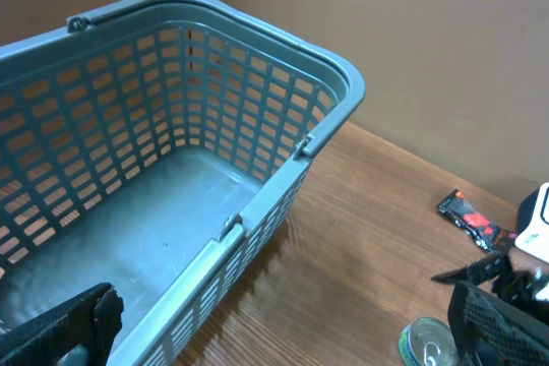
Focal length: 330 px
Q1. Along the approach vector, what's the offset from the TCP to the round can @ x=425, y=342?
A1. 23.1 cm forward.

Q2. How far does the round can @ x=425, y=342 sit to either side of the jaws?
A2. Just about 18.8 cm to the right.

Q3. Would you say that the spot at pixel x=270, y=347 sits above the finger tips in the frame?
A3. No.

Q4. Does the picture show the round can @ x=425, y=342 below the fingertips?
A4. Yes.

